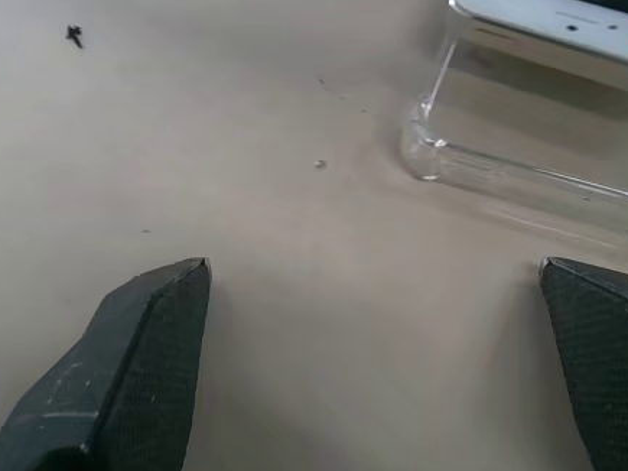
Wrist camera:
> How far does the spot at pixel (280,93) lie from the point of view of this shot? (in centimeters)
Approximately 13.3 cm.
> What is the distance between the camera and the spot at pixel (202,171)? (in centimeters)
Approximately 12.2 cm.
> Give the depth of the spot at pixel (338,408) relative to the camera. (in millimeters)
Approximately 93 mm.
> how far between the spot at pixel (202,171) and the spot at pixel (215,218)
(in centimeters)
Approximately 1.3 cm.
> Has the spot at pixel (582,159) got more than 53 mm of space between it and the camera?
Yep.
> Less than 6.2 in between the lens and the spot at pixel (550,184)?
Yep.
